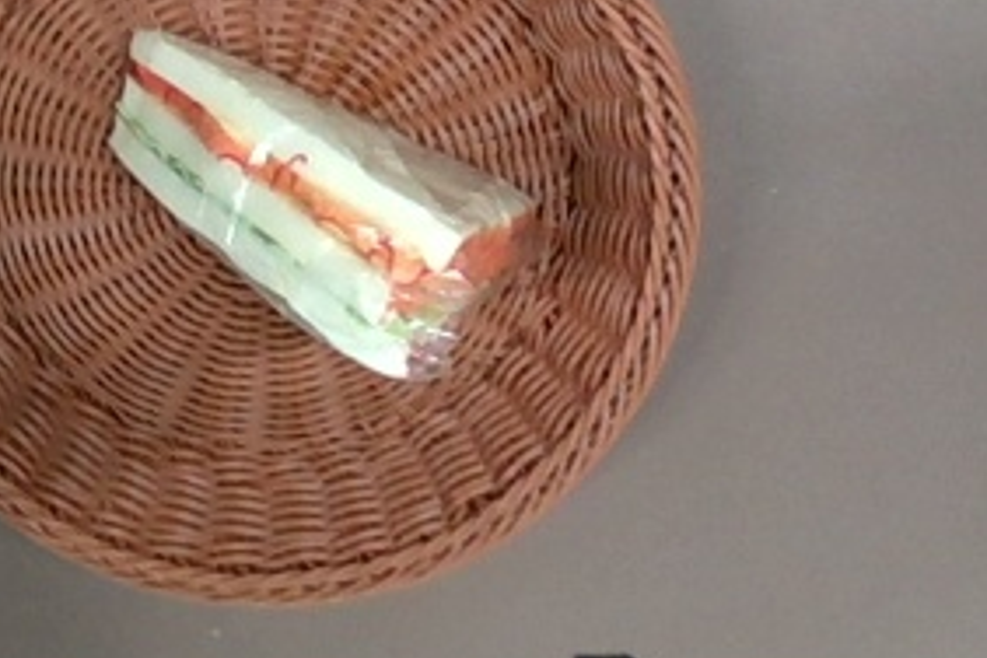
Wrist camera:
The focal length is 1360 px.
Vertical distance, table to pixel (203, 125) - 61 mm
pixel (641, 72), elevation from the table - 56 mm
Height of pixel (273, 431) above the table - 17 mm
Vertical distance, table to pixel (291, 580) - 61 mm
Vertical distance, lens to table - 494 mm
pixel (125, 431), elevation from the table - 24 mm
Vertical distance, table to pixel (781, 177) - 0 mm
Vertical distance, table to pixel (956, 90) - 0 mm
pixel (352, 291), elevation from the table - 116 mm
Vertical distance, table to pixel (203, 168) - 66 mm
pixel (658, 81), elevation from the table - 53 mm
